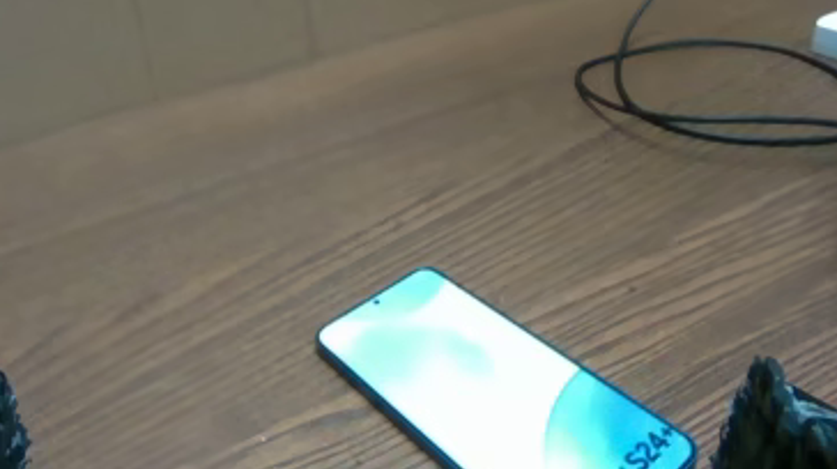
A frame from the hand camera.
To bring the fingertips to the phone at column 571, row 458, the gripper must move 7 cm to the right, 15 cm down and 13 cm forward.
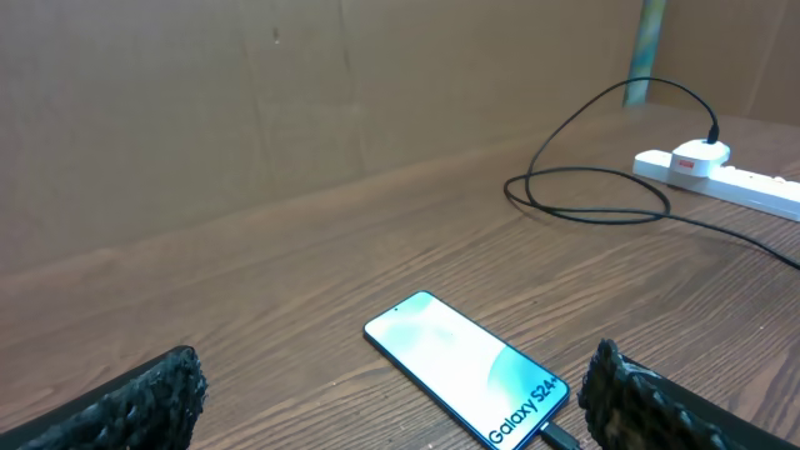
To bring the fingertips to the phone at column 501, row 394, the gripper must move 7 cm to the right, 15 cm down and 13 cm forward.
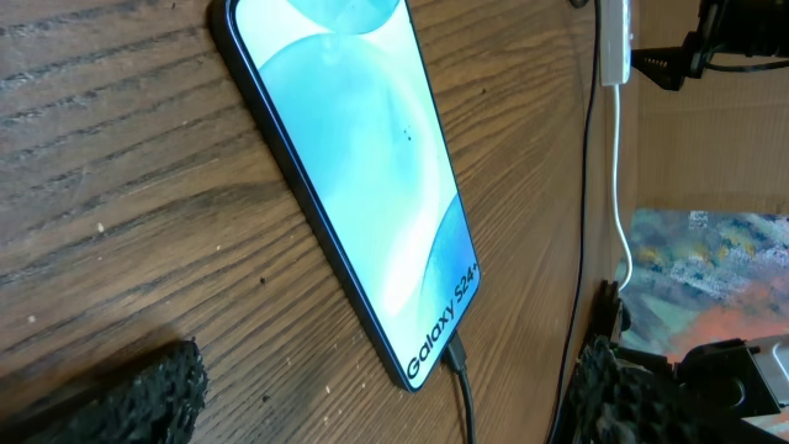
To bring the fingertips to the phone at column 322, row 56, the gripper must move 2 cm to the left, 6 cm up and 5 cm forward.
